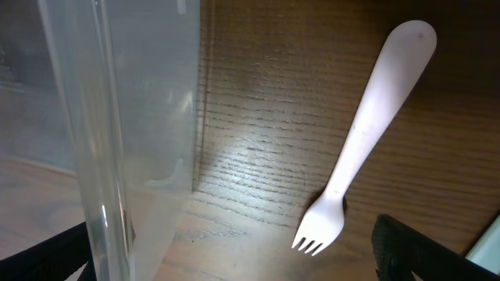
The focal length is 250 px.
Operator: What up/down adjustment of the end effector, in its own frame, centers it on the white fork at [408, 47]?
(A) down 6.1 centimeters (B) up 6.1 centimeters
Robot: B
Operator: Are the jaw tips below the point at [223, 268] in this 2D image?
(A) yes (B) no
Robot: B
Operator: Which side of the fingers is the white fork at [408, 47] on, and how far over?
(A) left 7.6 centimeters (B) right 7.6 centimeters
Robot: B
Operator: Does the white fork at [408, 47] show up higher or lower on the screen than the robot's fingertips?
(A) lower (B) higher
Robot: B
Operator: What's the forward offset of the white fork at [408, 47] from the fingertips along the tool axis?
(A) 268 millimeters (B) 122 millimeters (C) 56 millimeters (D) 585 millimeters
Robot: C
